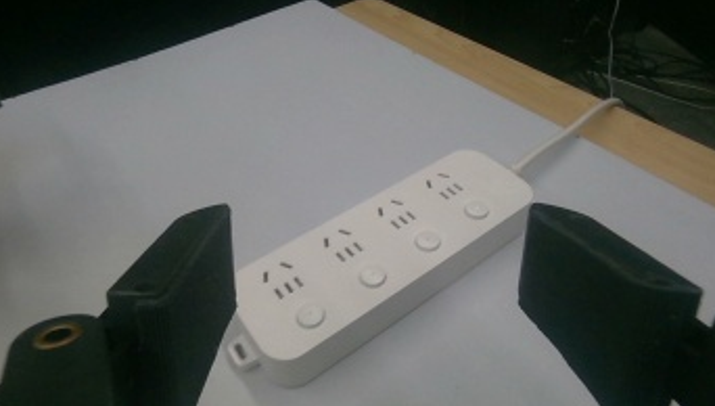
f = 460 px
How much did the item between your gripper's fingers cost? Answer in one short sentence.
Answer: I can't tell its price from the photo.
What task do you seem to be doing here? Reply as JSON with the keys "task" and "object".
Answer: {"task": "reaching toward an object, perhaps to grasp it or press a button", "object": "white power strip"}
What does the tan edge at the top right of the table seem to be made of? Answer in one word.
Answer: Wood
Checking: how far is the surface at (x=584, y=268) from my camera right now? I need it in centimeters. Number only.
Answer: 8.3
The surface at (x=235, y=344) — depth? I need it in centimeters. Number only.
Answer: 25.0
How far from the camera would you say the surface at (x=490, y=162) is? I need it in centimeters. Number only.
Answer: 32.2
